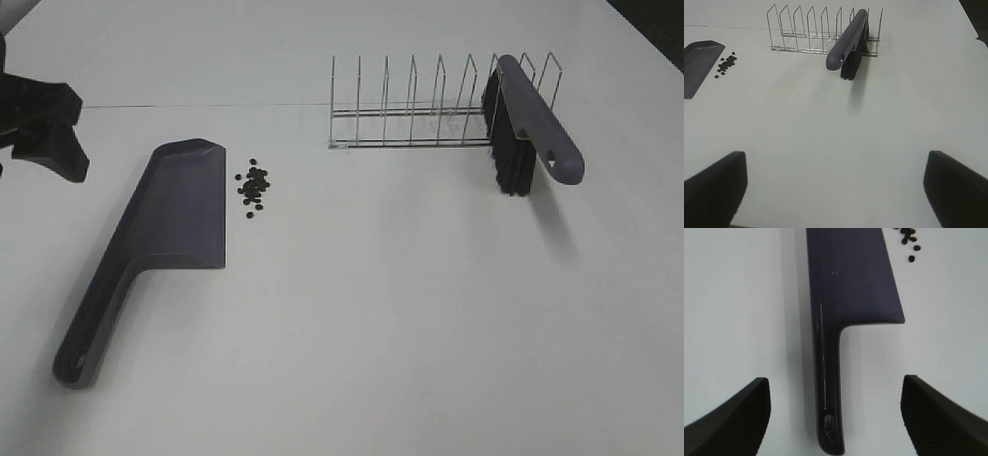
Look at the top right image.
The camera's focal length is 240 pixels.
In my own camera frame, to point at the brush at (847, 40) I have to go up.
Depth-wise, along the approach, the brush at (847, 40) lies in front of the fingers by 38.4 cm.
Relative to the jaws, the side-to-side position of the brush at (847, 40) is 3.2 cm right.
